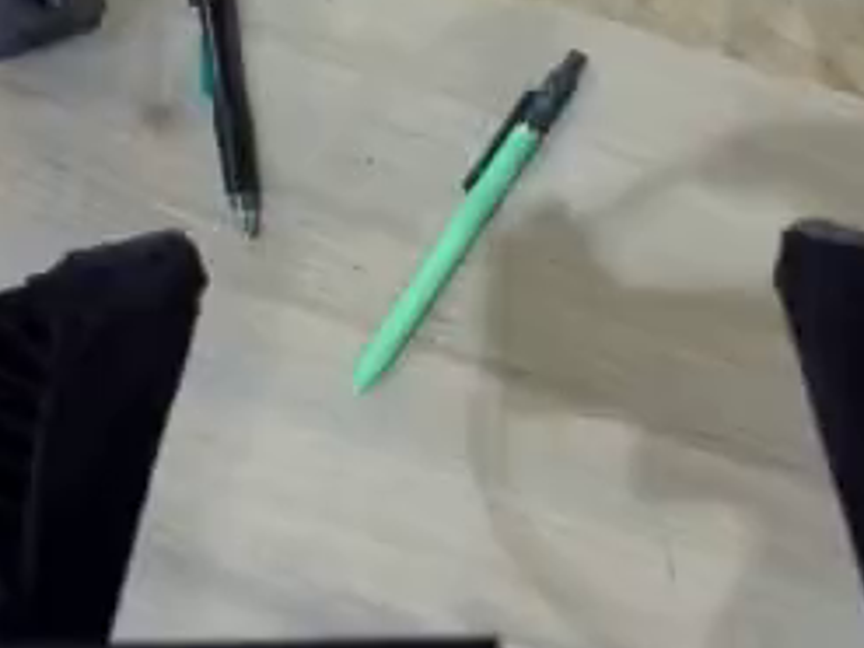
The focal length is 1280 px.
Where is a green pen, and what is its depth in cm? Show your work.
Pixel: (540, 106)
Opposite edges: (353, 387), (574, 54)
Size in the image = sqrt((574 - 353)**2 + (387 - 54)**2) = 400 px
True size ~ 14.5 cm
Depth = focal length * true size / size in the image = 1280 * 14.5 / 400 = 46.4 cm
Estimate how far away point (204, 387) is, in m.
0.479
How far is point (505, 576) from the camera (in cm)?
46.3
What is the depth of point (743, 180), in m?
0.456
